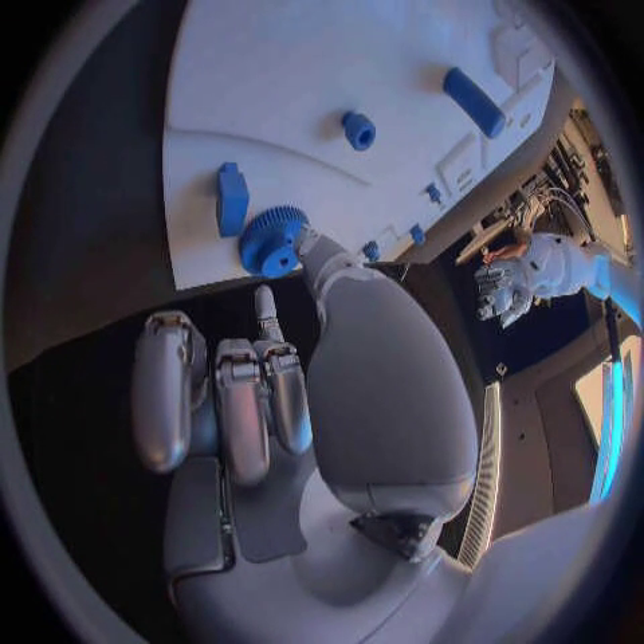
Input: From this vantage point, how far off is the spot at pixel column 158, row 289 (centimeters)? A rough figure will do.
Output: I'd say 12 cm.
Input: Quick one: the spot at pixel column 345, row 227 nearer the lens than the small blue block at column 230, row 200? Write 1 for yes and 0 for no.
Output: 0
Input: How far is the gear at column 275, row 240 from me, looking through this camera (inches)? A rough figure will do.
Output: 5 in from the camera.
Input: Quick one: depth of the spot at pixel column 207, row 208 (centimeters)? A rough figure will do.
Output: That's 9 cm.
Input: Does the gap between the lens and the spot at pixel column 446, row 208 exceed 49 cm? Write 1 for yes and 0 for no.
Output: 0
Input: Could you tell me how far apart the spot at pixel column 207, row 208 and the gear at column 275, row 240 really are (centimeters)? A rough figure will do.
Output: Roughly 5 cm in a straight line.
